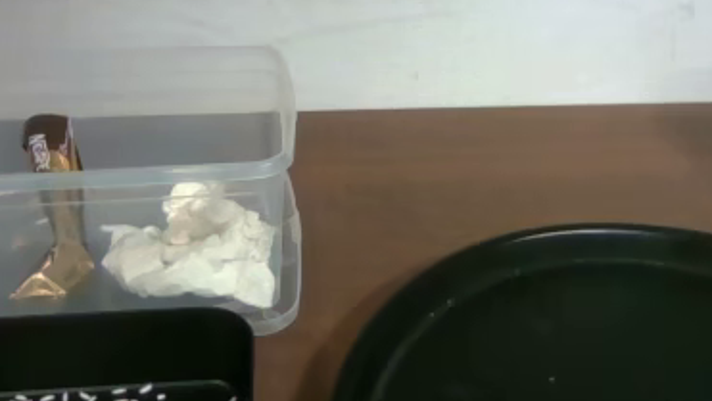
In camera coordinates, the point at (283, 10) has a depth of 57.5 cm.
A straight line from the point at (156, 355) to the point at (229, 340) would be 3.7 cm long.
Of the two, the point at (697, 256) and the point at (622, 346), the one nearest the camera is the point at (622, 346).
The camera's distance to the point at (156, 355) comes out to 30.1 cm.
Measured from the camera, the point at (693, 94) is 66.0 cm away.
Going straight from the point at (693, 94) to the point at (283, 10) covers 43.7 cm.
By my estimate, the point at (208, 334) is 30.0 cm from the camera.
